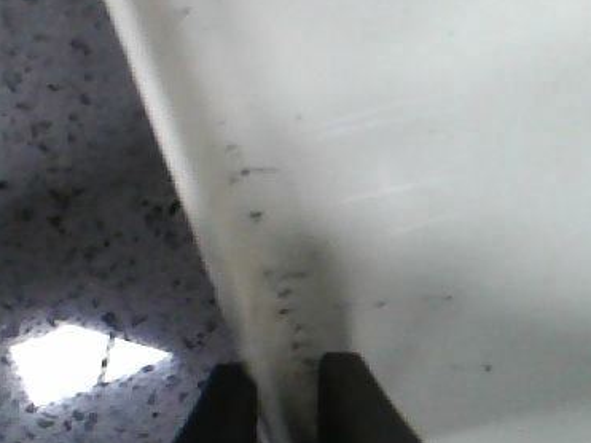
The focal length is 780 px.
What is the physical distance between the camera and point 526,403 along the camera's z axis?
0.127 m

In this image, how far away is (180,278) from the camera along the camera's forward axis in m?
0.144

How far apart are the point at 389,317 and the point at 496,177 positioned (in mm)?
27

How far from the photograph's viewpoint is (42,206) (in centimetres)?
14.0

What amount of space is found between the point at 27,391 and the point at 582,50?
11.3 cm

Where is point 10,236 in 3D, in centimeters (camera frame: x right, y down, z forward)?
(-5.1, 0.3, 14.1)

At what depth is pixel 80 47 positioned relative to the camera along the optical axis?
0.440ft

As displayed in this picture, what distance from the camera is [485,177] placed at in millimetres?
122

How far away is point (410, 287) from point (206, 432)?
0.150 ft

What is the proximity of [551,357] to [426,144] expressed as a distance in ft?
0.129

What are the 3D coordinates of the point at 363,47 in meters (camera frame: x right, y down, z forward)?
(0.010, -0.026, 0.119)

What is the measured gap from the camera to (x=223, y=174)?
0.123 m

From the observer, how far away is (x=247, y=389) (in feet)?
0.337

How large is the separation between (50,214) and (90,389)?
0.034m

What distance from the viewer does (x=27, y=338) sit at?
0.146 metres

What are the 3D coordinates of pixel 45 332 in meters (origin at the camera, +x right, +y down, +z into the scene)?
(-0.046, 0.020, 0.145)

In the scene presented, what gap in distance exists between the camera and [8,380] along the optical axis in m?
0.147

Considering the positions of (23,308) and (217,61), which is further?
(23,308)

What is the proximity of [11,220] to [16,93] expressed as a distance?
0.90 inches

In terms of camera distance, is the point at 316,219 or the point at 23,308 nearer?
the point at 316,219

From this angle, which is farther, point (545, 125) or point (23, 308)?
point (23, 308)
